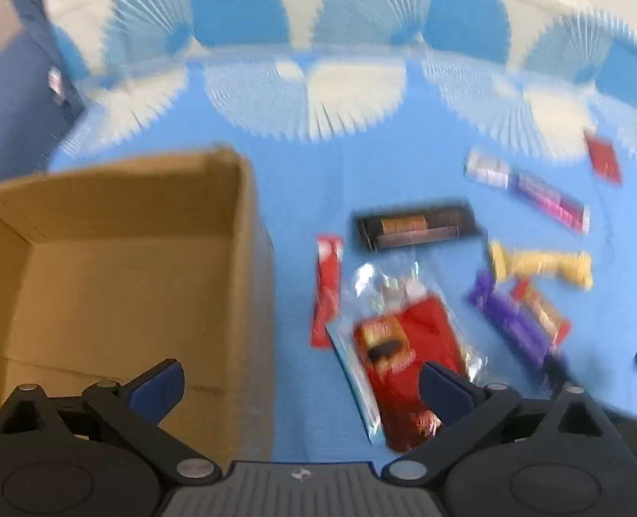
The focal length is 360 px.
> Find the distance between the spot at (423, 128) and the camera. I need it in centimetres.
38.4
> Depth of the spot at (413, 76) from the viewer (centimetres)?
41.8
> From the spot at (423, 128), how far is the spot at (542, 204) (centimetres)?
15.9
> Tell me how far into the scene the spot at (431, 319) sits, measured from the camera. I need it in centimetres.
27.0
